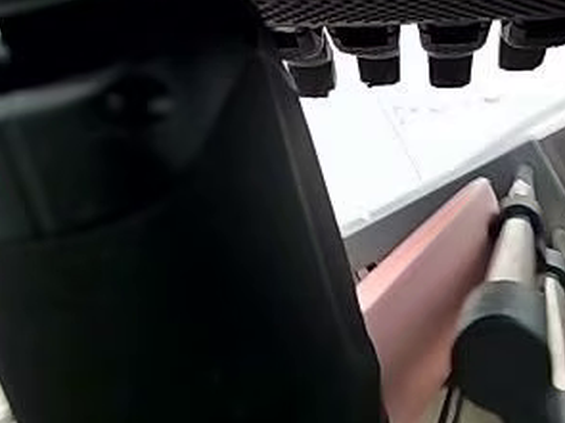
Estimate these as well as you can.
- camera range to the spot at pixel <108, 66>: 54 mm
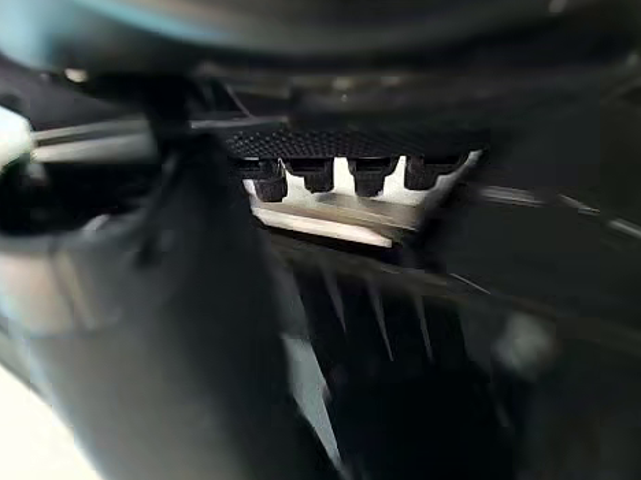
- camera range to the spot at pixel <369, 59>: 51 mm
